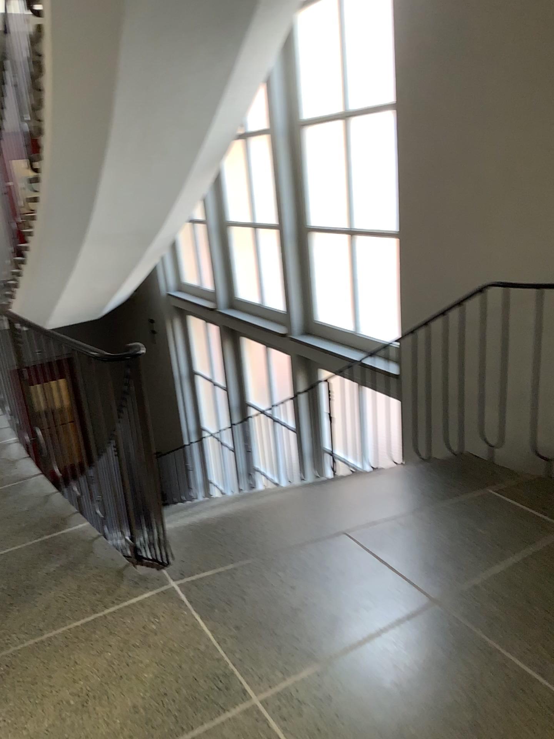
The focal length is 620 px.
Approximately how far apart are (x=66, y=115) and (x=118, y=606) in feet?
10.6

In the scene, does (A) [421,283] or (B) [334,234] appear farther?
(B) [334,234]

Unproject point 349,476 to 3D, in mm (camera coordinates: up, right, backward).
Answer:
(-554, 361, -3129)

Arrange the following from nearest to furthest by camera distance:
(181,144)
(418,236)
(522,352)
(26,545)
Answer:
(26,545)
(522,352)
(418,236)
(181,144)

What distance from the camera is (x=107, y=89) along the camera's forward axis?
12.9 feet

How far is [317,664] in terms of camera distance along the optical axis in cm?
194

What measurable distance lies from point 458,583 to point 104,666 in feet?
4.14

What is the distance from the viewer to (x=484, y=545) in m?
2.44

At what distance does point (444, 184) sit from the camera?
11.7ft

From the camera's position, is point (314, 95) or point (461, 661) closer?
point (461, 661)

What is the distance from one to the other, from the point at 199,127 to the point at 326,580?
3.53 metres

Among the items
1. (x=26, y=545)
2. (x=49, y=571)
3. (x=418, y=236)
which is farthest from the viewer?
(x=418, y=236)

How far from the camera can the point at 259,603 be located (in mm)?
2232

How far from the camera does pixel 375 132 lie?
4.30 meters

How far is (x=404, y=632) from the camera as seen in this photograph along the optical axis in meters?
2.03

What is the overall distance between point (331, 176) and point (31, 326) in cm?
283

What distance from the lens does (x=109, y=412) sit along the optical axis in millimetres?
2654

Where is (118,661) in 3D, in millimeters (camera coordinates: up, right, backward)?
(-966, -526, -2025)

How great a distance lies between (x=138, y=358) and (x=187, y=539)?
821 millimetres

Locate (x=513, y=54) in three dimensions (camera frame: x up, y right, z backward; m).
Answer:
(1.51, 1.14, -2.98)

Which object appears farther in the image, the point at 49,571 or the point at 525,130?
the point at 525,130

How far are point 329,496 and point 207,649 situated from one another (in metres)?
1.05

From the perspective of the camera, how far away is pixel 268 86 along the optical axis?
4.52 meters
